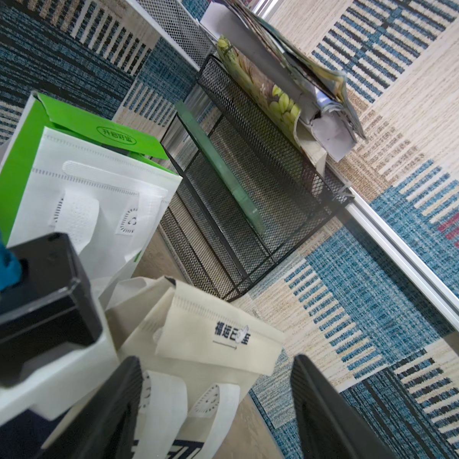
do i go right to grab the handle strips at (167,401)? No.
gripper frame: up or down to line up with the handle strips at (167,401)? Down.
